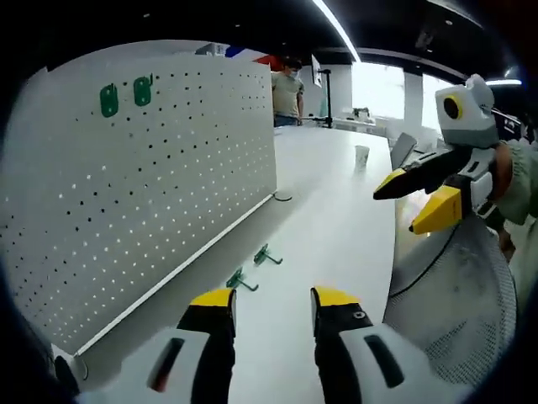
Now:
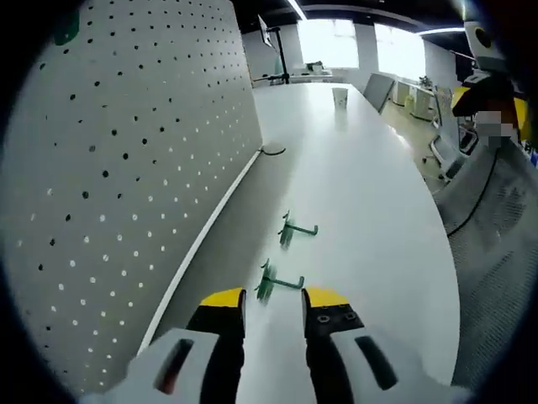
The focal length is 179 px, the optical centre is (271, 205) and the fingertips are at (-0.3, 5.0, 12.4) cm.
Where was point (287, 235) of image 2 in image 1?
[261, 259]
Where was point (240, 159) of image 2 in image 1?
[253, 199]
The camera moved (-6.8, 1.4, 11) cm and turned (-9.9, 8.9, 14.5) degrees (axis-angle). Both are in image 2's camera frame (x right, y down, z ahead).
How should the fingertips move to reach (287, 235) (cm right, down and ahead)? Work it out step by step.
Match in image 1: (261, 259)
Lens distortion: small
Without the rotation = (261, 259) rotated by (9.9, -8.9, -14.5) degrees = (244, 232)
Disparity in x = 244 - 287 = -43 px
Pixels from centre = 244 - 271 = -27 px
Depth = (focal length * move right - pixels from centre * move ahead) / disparity = (179 * (-6.8) - (-27) * 11) / (-43) = (-1217.2 - (-297)) / (-43) = -920.2 / (-43) = 21.4 cm
Right of the camera = (x - centre x) * depth / focal length = (287 - 271) * 21.4 / 179 = 1.9 cm
Down from the camera = (y - centre y) * depth / focal length = (235 - 205) * 21.4 / 179 = 3.6 cm
From the fingertips = (right, down, depth) - fingertips = (1.9, 3.6, 21.4) - (-0.3, 5.0, 12.4) = (2.2, -1.4, 9.0) cm
Would the fingertips close on that exact spot? no
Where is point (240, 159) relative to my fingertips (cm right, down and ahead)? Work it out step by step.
Match in image 1: (253, 199)
Lens distortion: small
Without the rotation = (253, 199) rotated by (9.9, -8.9, -14.5) degrees = (219, 176)
Disparity in x = 219 - 240 = -21 px
Pixels from centre = 219 - 271 = -52 px
Depth = (focal length * move right - pixels from centre * move ahead) / disparity = (179 * (-6.8) - (-52) * 11) / (-21) = (-1217.2 - (-572)) / (-21) = -645.2 / (-21) = 30.7 cm
Right of the camera ~ -5.6 cm
Down from the camera ~ -8.1 cm
From the fingertips = (right, down, depth) - fingertips = (-5.6, -8.1, 30.7) - (-0.3, 5.0, 12.4) = (-5.3, -13.1, 18.3) cm
Would the fingertips close on that exact spot? no
